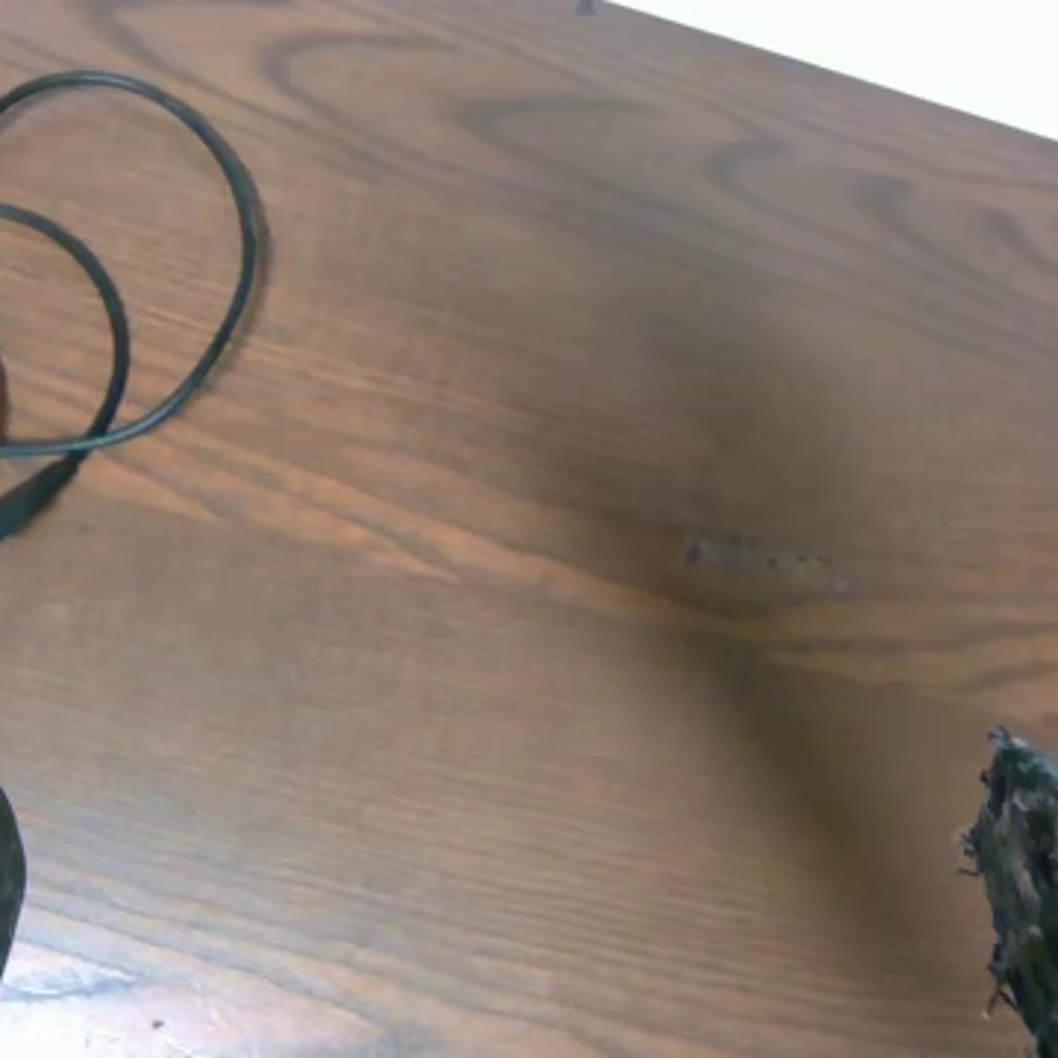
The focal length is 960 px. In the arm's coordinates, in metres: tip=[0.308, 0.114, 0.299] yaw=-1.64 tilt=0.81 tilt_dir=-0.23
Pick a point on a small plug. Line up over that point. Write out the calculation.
Small plug: at (24, 501)
Where the gripper would land: (344, 890)
Offset right in the image ≈ -0.143 m
Offset up in the image ≈ 0.151 m
Image right, in the arm's axes = (cos(yaw), sin(yaw)) = (cos(-1.64), sin(-1.64)) = (-0.069, -0.998)
Image up, in the arm's axes = (-sin(yaw), cos(yaw)) = (0.998, -0.069)
Move = offset right · image right + offset up · image up = -0.143 · (-0.069, -0.998) + 0.151 · (0.998, -0.069) = (0.161, 0.132) m
New position = tip + move = (0.308, 0.114) + (0.161, 0.132) = (0.469, 0.246) m
Length of the move = √(0.161² + 0.132²) = 0.208 m
Lined up before moving (within 0.02 m)? 0.208 ≥ 0.02, so no
